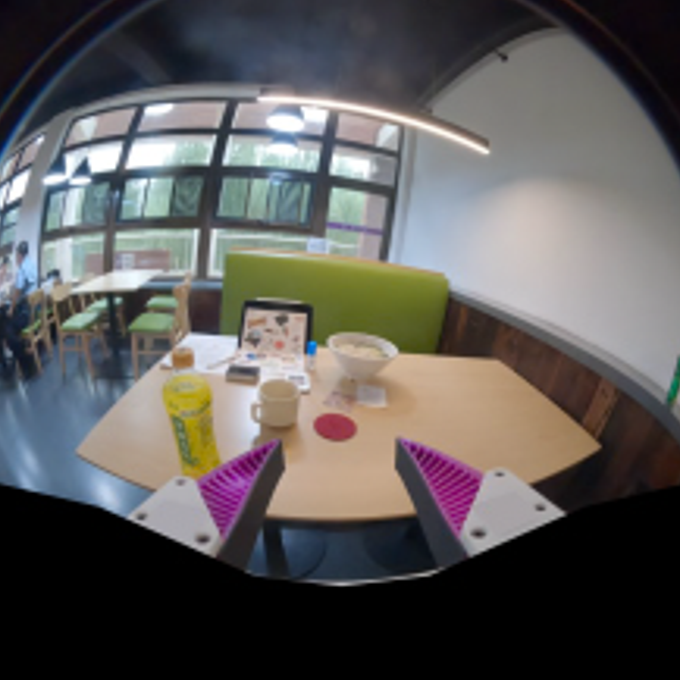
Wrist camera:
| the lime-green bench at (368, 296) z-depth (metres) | 1.534 |
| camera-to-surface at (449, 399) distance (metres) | 0.739 |
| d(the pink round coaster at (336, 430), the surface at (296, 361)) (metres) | 0.345 |
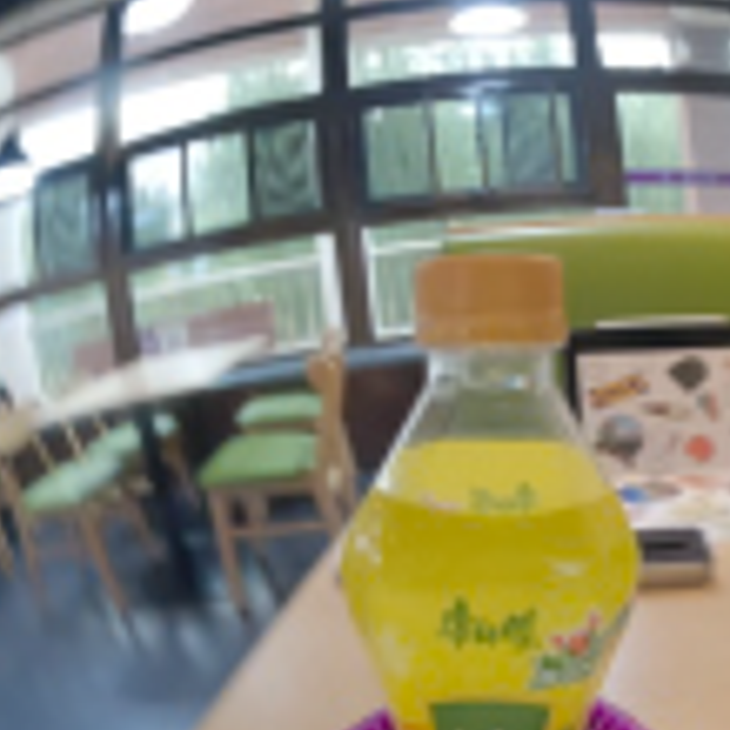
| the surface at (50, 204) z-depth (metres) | 3.082 |
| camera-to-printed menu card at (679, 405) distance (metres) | 0.567 |
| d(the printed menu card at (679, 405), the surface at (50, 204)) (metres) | 3.582 |
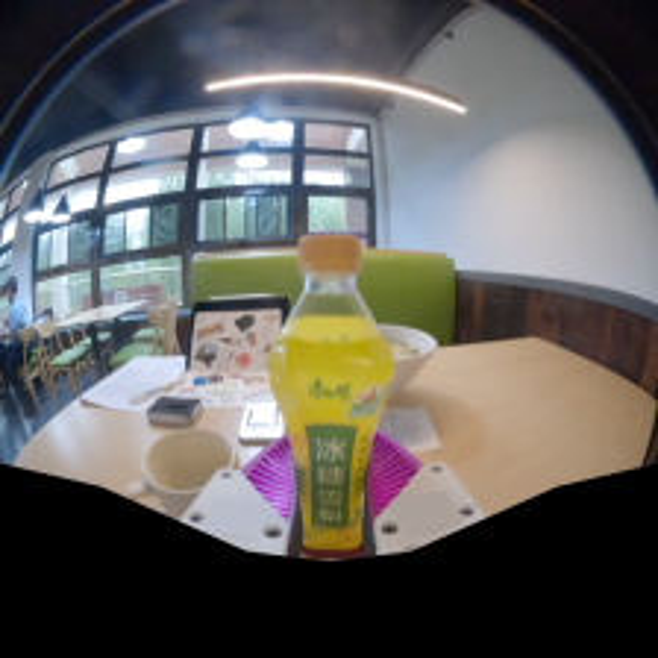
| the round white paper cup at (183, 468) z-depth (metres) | 0.187 |
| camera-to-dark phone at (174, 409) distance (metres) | 0.322 |
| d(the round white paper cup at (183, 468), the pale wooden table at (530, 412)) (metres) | 0.485 |
